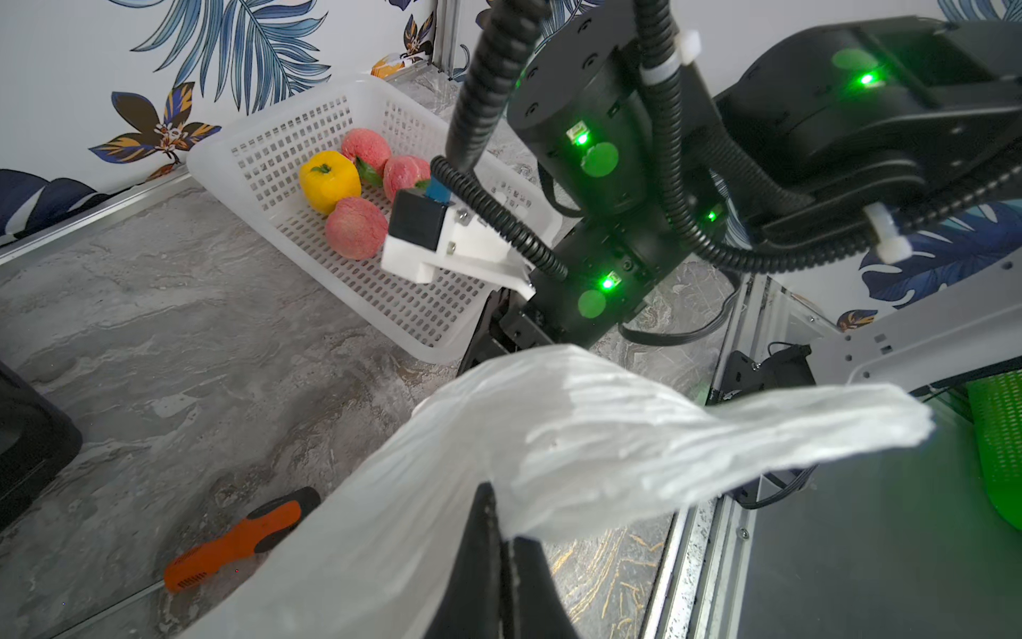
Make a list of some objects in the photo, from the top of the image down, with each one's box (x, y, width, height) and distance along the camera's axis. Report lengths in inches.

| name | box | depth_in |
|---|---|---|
| black plastic object | [507, 0, 145, 216] | 5.1 |
| white plastic basket | [187, 76, 372, 287] | 16.1 |
| pink peach | [341, 128, 51, 58] | 18.9 |
| yellow bell pepper | [299, 151, 62, 64] | 17.1 |
| pink peach | [383, 155, 48, 46] | 18.4 |
| black plastic object | [388, 189, 59, 62] | 7.4 |
| pink peach | [325, 197, 64, 63] | 16.5 |
| black plastic object | [246, 486, 76, 67] | 12.2 |
| orange black screwdriver | [52, 487, 269, 152] | 11.7 |

